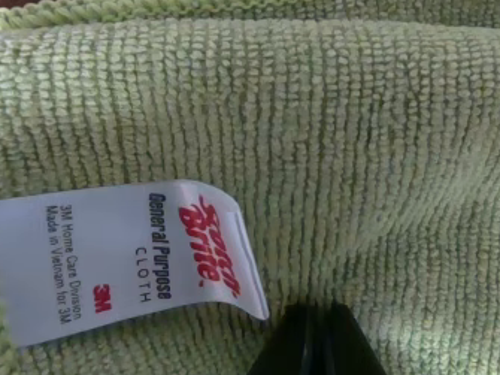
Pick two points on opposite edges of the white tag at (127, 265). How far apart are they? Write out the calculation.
Physical size ~ 2.2 cm
Opposite edges: (119, 187), (133, 316)
Size in pixels = sqrt((133 - 119)**2 + (316 - 187)**2) = 130 px
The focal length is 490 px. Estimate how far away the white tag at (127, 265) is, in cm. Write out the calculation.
Distance from the camera = focal length * physical size / size in pixels = 490 * 2.2 / 130 = 8.3 cm
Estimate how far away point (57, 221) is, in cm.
7.9
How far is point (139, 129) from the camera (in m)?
0.08
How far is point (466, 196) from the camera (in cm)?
8.9
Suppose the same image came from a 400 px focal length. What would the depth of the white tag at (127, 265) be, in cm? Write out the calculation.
Distance from the camera = focal length * physical size / size in pixels = 400 * 2.2 / 130 = 6.8 cm
